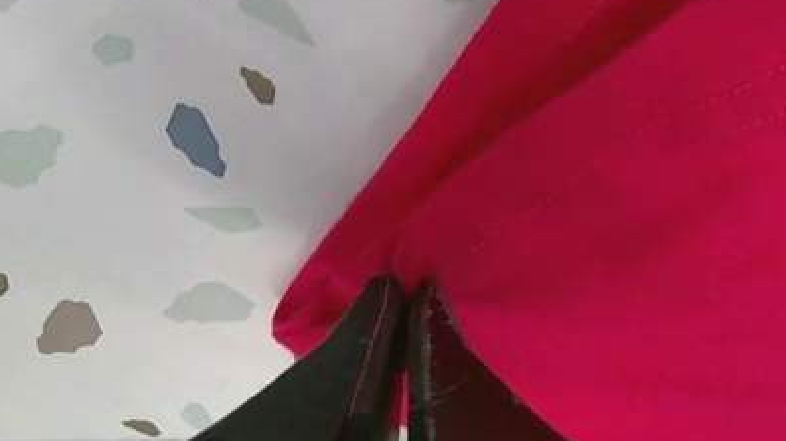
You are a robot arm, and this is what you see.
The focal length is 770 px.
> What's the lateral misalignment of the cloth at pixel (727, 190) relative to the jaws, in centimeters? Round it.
Looks like 6 centimetres to the right.
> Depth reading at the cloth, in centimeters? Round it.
Estimated at 14 centimetres.
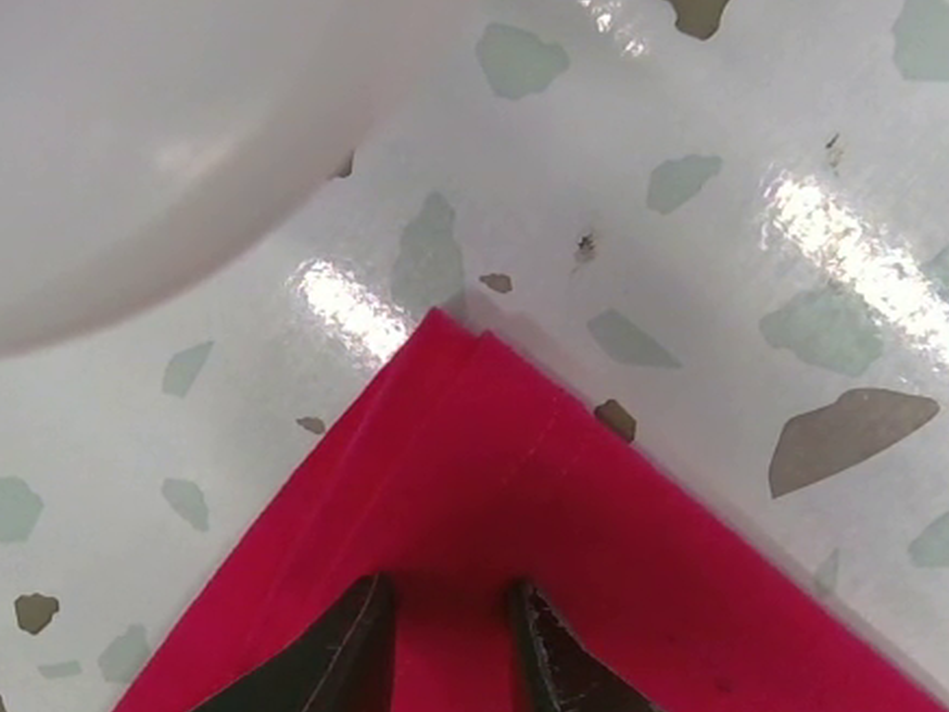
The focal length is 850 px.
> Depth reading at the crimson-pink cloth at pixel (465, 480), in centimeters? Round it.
Estimated at 14 centimetres.
